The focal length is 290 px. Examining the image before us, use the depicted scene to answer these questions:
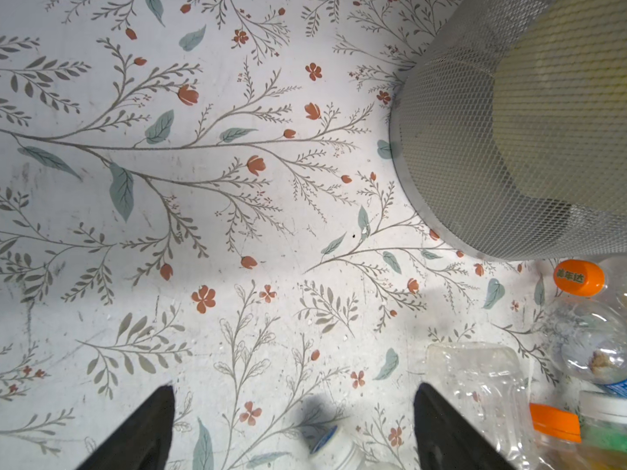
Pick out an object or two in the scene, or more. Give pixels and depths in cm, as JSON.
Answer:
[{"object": "floral table", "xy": [102, 200], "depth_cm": 18.9}]

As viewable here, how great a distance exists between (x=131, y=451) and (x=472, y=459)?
79 millimetres

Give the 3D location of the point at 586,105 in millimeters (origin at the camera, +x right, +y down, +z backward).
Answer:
(138, -62, -159)

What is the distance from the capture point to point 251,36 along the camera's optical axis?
0.256m

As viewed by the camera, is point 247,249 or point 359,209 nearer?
point 247,249

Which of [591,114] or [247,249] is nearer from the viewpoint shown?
[591,114]

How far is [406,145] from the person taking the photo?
26.7cm

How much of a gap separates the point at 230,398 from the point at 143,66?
24.0 centimetres

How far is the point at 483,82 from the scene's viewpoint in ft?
0.669

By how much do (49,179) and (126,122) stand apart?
6.1cm

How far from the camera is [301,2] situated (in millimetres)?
284

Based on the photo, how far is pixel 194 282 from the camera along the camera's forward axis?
19.9 centimetres

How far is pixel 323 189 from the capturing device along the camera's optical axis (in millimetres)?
250

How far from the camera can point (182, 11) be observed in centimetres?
23.8

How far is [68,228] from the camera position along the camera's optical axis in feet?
0.586

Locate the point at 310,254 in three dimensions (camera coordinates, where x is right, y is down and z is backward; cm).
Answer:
(-0.4, 1.4, -23.4)

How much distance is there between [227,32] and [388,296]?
0.834 feet

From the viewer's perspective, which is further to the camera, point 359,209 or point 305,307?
point 359,209
